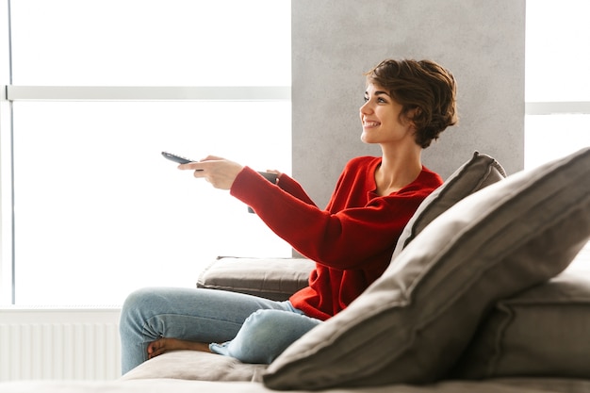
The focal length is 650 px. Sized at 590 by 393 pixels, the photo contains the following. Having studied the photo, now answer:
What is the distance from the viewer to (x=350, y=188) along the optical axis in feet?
6.73

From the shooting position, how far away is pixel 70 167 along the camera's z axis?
2.95m

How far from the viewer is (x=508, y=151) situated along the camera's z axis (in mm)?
2688

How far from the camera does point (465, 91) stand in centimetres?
269

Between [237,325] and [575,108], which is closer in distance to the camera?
[237,325]

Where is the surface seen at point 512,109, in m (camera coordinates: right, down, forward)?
(0.89, -0.36, 2.68)

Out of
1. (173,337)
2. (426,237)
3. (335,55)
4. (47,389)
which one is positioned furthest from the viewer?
(335,55)

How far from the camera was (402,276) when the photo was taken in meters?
0.75

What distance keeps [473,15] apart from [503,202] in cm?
210

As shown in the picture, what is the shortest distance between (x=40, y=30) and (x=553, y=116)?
2.31m

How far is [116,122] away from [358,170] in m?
1.35

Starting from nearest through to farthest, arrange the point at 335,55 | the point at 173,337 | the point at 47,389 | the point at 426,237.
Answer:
the point at 47,389 < the point at 426,237 < the point at 173,337 < the point at 335,55

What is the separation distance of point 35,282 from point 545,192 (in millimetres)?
2726

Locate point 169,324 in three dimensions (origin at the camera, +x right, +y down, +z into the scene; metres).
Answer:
(-0.33, 0.34, 1.72)

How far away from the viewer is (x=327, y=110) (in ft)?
8.89

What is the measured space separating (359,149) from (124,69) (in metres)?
1.11

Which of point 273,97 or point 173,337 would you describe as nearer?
point 173,337

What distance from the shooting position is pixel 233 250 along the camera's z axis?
2.96 meters

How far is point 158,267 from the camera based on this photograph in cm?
300

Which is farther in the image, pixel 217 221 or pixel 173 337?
pixel 217 221

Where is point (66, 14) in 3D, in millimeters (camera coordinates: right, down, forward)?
(-1017, -810, 2910)

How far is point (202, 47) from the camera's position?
290 cm

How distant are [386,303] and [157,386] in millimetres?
264
